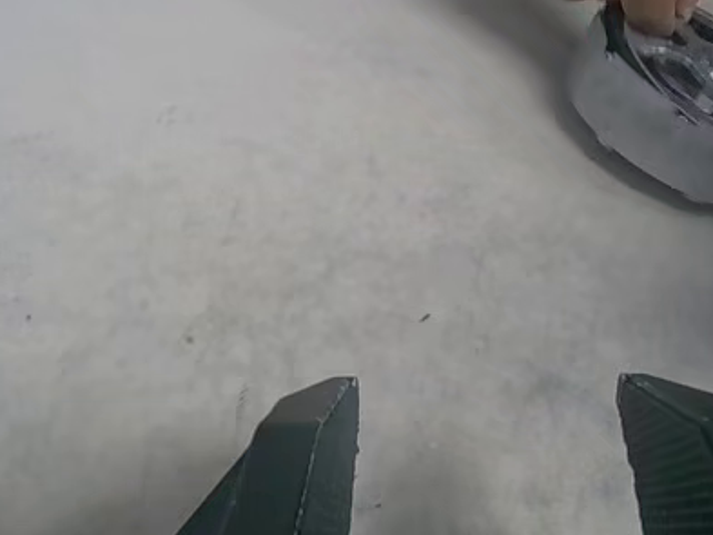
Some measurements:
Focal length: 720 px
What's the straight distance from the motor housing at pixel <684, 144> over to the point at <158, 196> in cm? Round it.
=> About 14 centimeters, straight-line.
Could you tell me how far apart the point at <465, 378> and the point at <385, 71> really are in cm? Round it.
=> About 12 centimeters.
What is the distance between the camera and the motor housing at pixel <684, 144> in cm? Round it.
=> 20 centimeters.
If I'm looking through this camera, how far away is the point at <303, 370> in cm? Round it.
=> That's 14 centimeters.
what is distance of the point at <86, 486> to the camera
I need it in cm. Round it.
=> 12 centimeters, roughly.
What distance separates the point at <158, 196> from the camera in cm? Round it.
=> It's roughly 17 centimeters from the lens.
